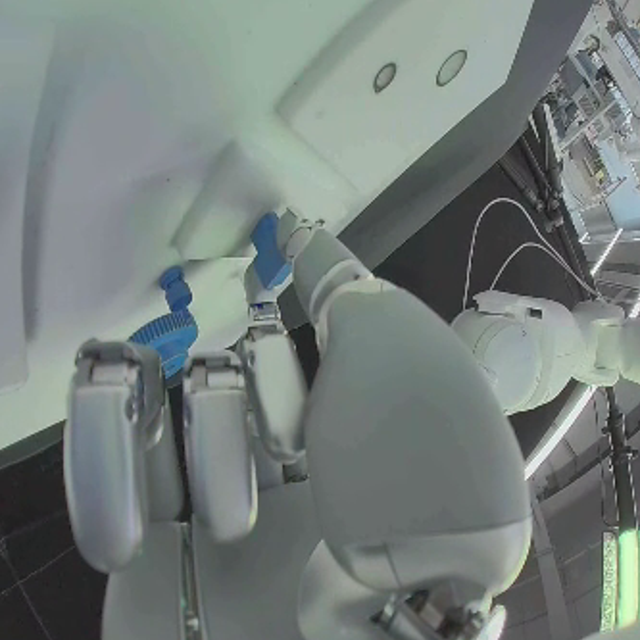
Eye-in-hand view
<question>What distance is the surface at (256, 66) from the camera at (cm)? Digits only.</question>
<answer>6.5</answer>
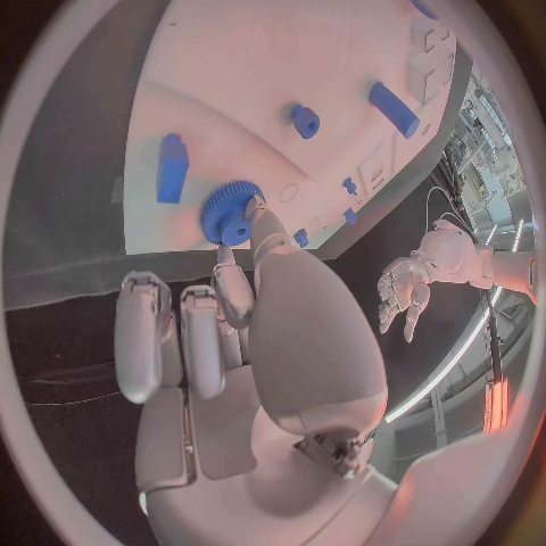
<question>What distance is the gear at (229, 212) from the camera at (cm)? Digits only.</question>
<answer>11.5</answer>
